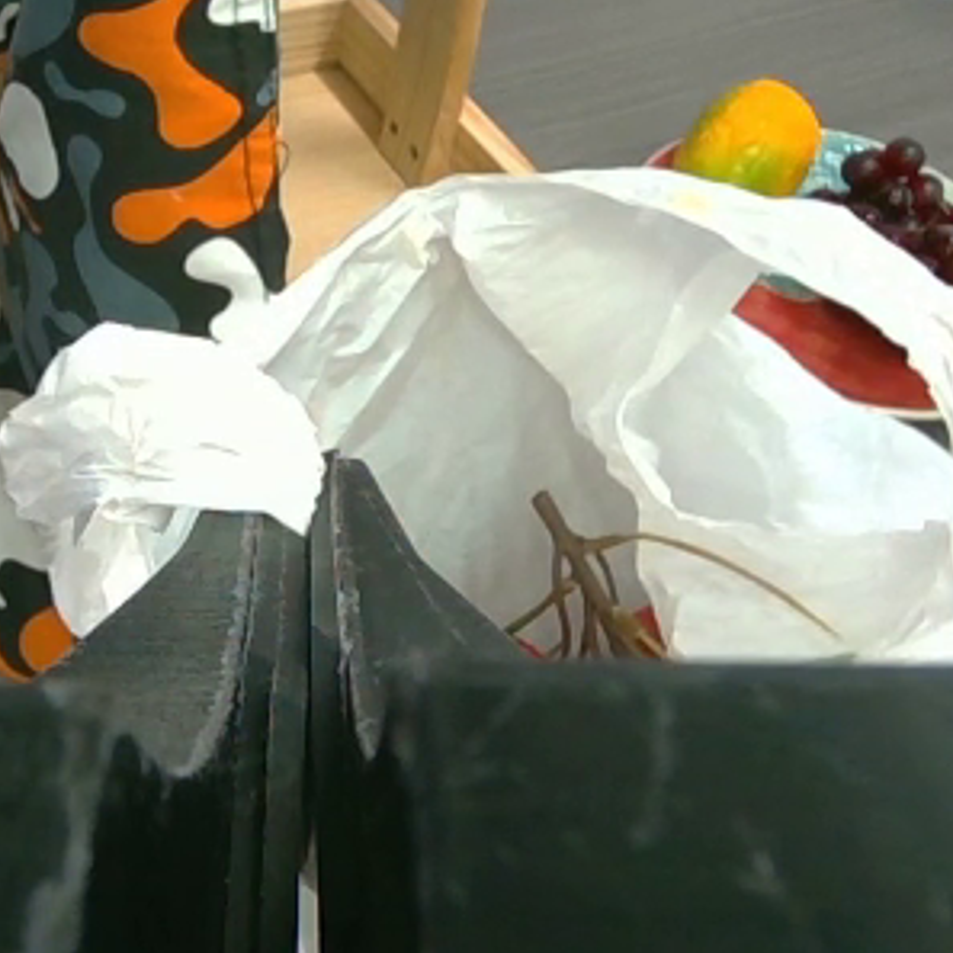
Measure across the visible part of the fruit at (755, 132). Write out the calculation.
Physical span ≈ 6.2 cm
Opposite edges: (700, 118), (818, 150)
Apparent span = √((818 - 700)² + (150 - 118)²) = 122 px
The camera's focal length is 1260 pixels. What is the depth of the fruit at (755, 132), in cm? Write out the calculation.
Depth = focal length · physical span / apparent span = 1260 · 6.2 / 122 = 64.0 cm
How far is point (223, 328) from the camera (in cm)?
32.9
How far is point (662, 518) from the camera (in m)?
0.367
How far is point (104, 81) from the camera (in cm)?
28.0
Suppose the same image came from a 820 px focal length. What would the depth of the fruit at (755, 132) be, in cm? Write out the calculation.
Depth = focal length · physical span / apparent span = 820 · 6.2 / 122 = 41.7 cm
